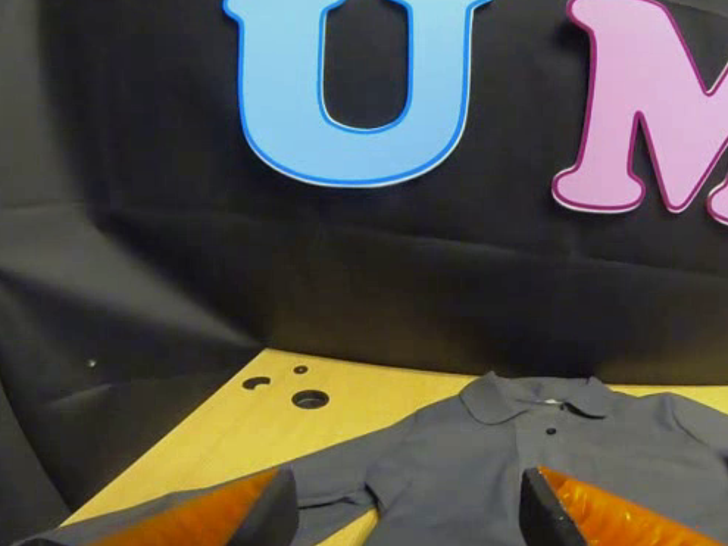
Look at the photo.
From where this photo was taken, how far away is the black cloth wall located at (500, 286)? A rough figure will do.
61 cm
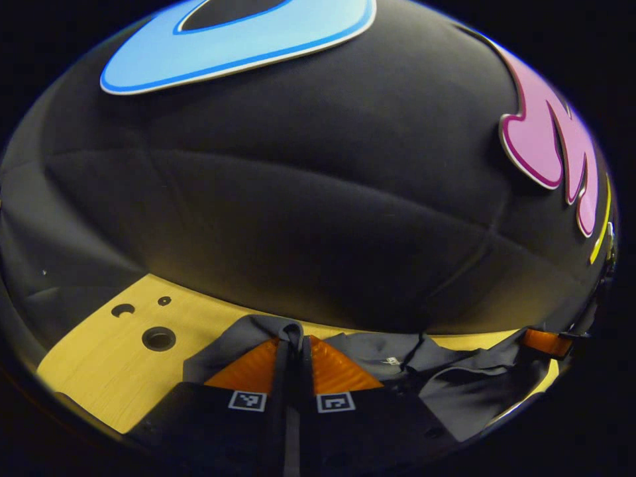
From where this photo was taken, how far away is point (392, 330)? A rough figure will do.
29 cm
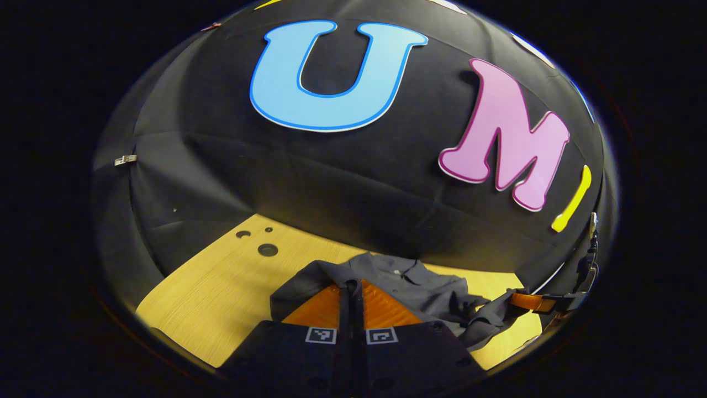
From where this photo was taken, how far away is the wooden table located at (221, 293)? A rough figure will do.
23 cm
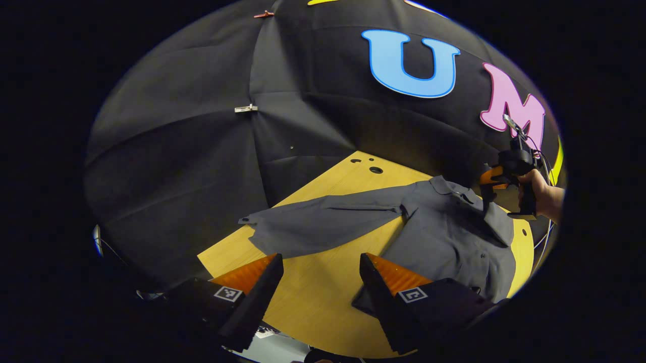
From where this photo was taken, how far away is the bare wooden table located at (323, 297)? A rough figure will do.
20 cm
